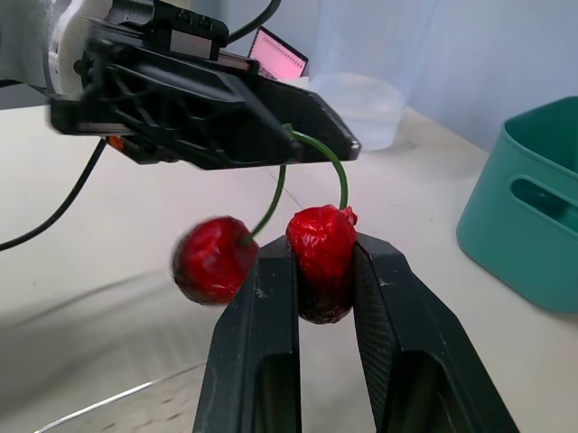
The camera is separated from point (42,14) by 15.4 cm.
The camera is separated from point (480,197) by 37.4 cm.
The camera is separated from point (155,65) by 11.1 cm.
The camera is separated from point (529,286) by 35.7 cm.
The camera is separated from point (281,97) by 13.5 cm.
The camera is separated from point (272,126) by 9.5 cm.
